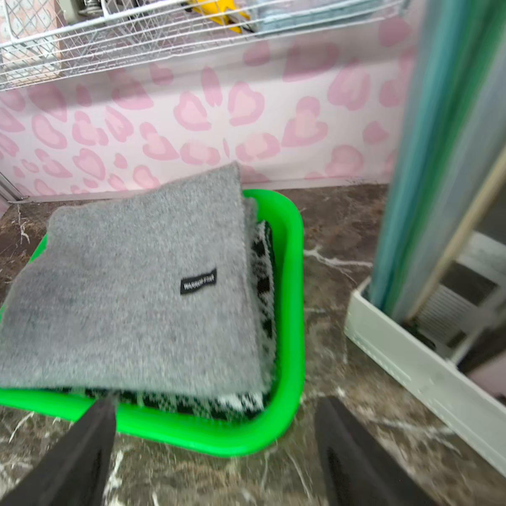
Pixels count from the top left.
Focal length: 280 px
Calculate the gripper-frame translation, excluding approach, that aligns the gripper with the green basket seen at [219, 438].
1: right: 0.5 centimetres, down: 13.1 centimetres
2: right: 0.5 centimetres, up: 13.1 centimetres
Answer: 1: right: 0.5 centimetres, down: 13.1 centimetres
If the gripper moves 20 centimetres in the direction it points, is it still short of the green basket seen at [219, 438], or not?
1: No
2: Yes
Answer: 1: No
